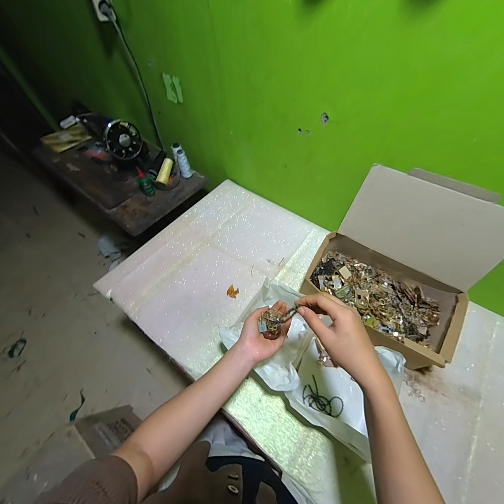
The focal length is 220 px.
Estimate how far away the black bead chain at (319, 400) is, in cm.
48.4
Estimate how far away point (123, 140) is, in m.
0.81
